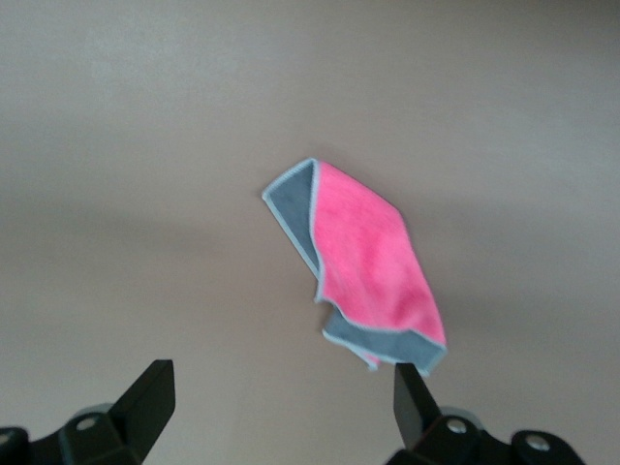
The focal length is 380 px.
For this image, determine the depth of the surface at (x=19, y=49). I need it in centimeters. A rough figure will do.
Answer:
35 centimeters or so.
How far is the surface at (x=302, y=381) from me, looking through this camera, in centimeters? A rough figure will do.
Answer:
It's about 44 centimeters away.
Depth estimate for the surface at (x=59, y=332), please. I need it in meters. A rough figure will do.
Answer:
0.43 meters or so.
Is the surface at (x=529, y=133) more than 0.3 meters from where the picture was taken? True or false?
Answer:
true
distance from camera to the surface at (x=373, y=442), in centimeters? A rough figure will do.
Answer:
Somewhere near 47 centimeters.
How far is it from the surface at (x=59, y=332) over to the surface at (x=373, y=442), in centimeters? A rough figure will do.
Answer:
Somewhere around 40 centimeters.
